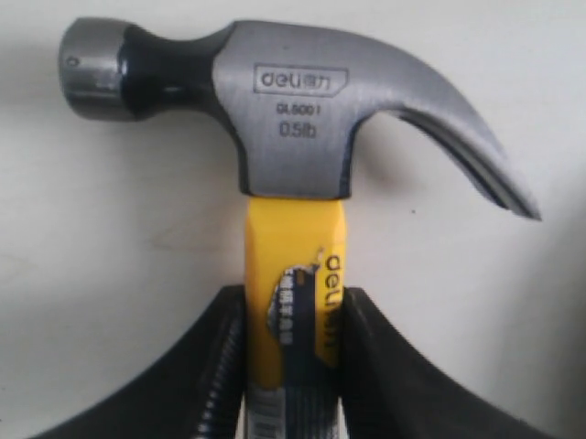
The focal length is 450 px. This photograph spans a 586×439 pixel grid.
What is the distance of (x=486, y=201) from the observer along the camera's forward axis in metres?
0.14

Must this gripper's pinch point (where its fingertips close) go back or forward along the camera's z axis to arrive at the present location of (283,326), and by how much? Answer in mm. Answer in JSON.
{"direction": "back", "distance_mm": 22}

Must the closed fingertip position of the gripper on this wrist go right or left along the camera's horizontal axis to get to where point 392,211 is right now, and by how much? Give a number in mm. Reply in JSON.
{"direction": "right", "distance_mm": 29}

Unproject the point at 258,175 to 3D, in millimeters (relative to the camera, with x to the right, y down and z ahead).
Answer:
(-7, -5, 94)

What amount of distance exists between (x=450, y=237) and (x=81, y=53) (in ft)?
0.36

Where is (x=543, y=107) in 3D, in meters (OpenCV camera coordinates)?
(0.075, -0.027, 0.136)

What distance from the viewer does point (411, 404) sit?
0.07 m

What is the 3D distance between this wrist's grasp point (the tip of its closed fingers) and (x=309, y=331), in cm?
2.1

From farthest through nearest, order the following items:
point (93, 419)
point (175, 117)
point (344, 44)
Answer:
point (175, 117) → point (344, 44) → point (93, 419)

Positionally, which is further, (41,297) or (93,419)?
(41,297)

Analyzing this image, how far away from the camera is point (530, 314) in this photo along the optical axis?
14.3 cm

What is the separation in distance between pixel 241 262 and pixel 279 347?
0.138 ft

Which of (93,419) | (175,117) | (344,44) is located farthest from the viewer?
(175,117)

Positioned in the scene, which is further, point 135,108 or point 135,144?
point 135,144

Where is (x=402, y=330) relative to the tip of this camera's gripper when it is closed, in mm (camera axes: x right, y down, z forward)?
(33, 9, 22)

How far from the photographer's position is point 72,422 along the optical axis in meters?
0.06

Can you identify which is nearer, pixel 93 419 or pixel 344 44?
pixel 93 419

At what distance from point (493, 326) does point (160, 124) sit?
11.9 cm

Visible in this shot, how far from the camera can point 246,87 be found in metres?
0.09

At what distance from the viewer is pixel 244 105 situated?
0.293 ft

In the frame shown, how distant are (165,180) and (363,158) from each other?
0.06 metres

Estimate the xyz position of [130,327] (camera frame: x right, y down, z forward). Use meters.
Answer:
(-0.049, 0.039, 0.137)

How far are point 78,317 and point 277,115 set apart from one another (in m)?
0.09

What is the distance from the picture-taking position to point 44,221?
0.433ft

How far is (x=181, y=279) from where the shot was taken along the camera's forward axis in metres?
0.14

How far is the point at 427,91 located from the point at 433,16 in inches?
2.01

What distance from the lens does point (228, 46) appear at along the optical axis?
0.289 ft
